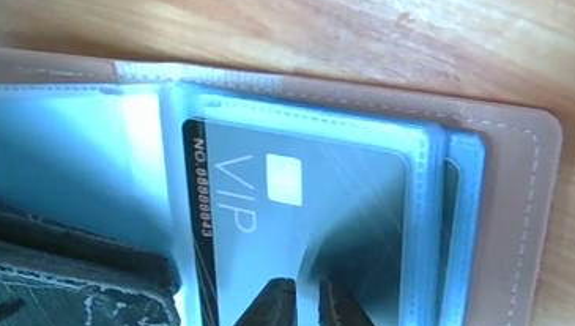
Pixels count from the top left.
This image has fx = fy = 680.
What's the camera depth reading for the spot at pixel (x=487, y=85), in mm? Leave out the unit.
128
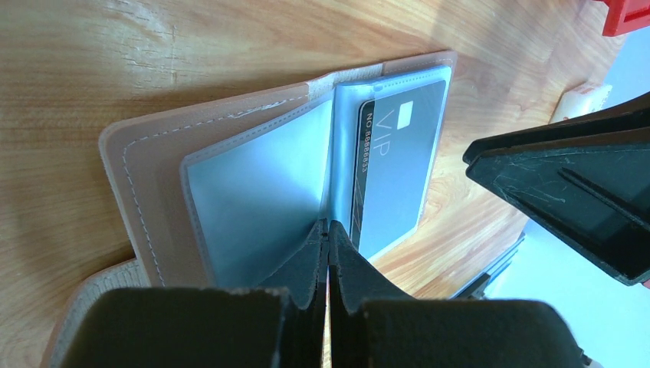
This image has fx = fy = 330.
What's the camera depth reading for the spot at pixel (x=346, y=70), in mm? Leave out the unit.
122
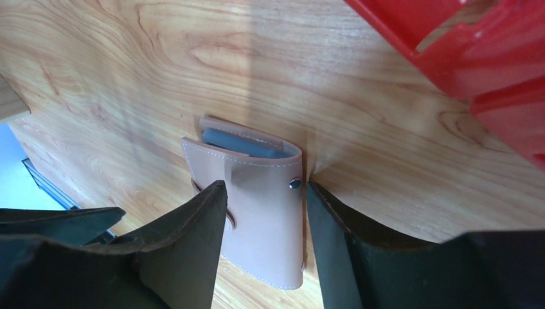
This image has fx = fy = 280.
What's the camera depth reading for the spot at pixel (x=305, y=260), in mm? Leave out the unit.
188
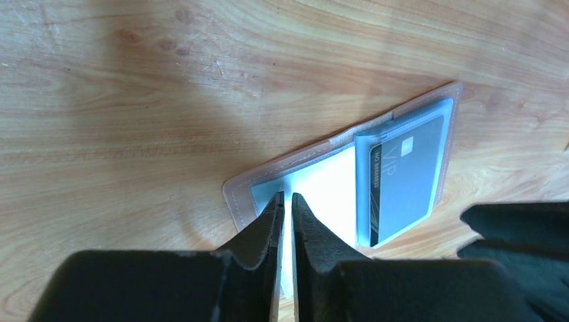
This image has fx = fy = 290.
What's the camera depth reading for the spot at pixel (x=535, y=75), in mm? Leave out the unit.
230
